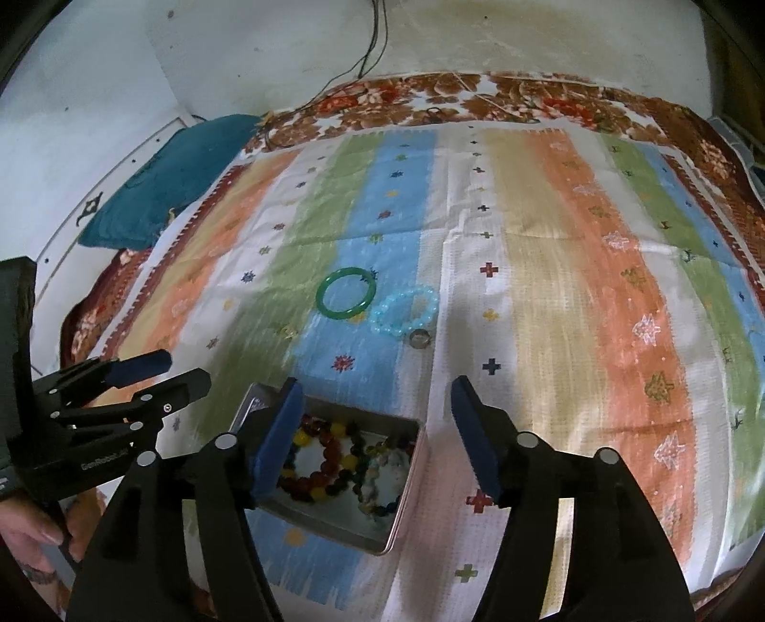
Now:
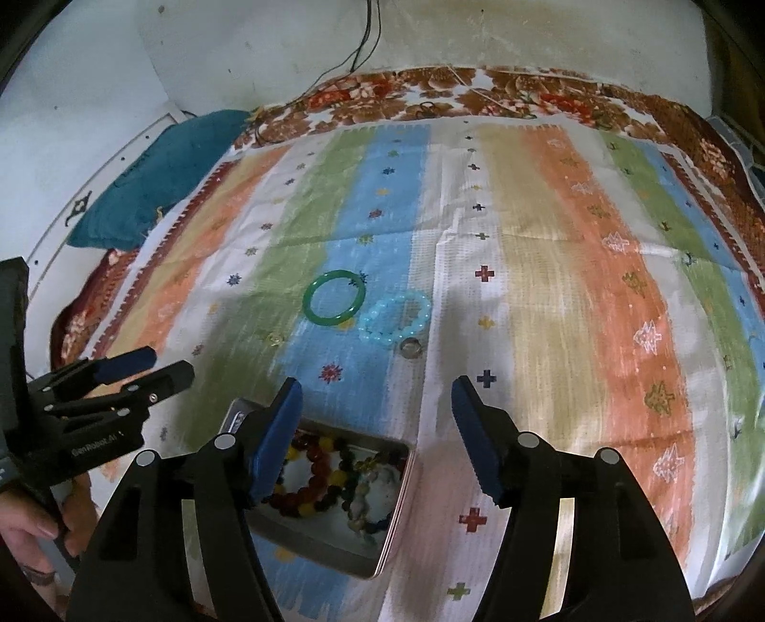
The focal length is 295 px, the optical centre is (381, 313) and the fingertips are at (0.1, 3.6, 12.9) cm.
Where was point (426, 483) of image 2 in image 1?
[434, 467]
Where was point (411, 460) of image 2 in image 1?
[419, 445]
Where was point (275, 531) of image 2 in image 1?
[286, 514]
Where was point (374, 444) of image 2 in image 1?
[385, 428]
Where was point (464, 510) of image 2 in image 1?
[471, 492]
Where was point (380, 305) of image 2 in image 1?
[390, 299]
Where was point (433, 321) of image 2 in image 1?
[440, 314]
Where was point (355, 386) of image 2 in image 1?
[366, 375]
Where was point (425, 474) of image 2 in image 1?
[433, 459]
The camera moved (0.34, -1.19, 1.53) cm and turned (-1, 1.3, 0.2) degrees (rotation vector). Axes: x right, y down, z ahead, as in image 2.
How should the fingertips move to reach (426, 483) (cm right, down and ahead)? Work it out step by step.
Same point in image 1: (434, 467)
Lens distortion: too large to triangulate
Depth ≈ 19.5 cm
Right of the camera ≈ 3.4 cm
Down from the camera ≈ 12.9 cm
From the fingertips = (right, down, depth) − fingertips = (3.4, 12.9, 19.5) − (0.1, 3.6, 12.9) = (3.3, 9.3, 6.6) cm
Between the fingers? no
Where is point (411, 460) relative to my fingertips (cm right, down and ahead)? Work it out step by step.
Same point in image 1: (419, 445)
Lens distortion: too large to triangulate
Depth ≈ 15.6 cm
Right of the camera ≈ 1.7 cm
Down from the camera ≈ 8.6 cm
From the fingertips = (right, down, depth) − fingertips = (1.7, 8.6, 15.6) − (0.1, 3.6, 12.9) = (1.6, 5.0, 2.7) cm
Between the fingers? no
